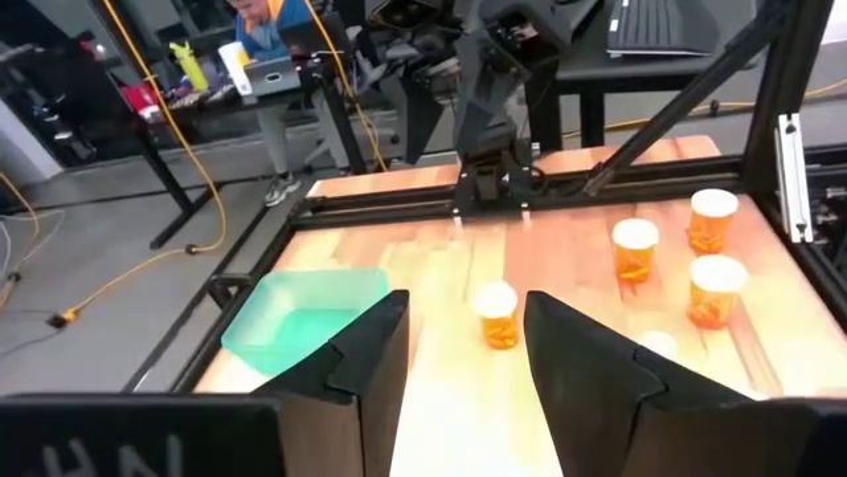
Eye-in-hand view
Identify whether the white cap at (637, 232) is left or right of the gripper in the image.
right

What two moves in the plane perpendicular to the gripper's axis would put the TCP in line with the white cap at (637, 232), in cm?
right 22.8 cm, down 10.0 cm

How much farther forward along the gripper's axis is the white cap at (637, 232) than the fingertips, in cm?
36.7 cm

